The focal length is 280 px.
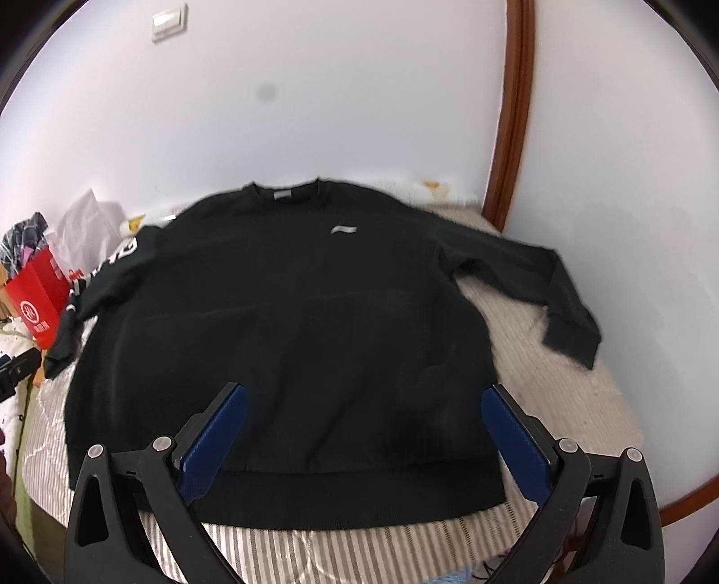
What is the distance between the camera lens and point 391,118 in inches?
20.43

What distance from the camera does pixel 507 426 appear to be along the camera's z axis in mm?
83

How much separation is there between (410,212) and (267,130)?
0.361 meters

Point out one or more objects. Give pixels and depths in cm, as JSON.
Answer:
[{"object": "black sweatshirt", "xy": [288, 324], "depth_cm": 30.5}, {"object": "striped bed", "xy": [562, 404], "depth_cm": 25.1}]

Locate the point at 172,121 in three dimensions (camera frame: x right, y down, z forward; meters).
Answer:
(-0.425, -0.412, 0.414)

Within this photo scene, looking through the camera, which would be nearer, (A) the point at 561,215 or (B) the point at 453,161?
(A) the point at 561,215

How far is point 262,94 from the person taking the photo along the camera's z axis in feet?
1.431

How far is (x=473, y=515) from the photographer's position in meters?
0.176

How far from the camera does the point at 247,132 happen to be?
48.7cm

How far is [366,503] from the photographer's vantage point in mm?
186

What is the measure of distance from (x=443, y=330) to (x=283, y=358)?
17.5cm

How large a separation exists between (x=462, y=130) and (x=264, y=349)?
0.639 m

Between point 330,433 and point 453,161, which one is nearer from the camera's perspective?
point 330,433

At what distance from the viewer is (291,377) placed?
0.260m

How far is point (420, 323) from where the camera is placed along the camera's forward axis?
1.030ft

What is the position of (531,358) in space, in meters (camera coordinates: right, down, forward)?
(0.215, 0.068, 0.305)

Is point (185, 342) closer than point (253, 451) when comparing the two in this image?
No

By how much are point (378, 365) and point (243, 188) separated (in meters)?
0.496
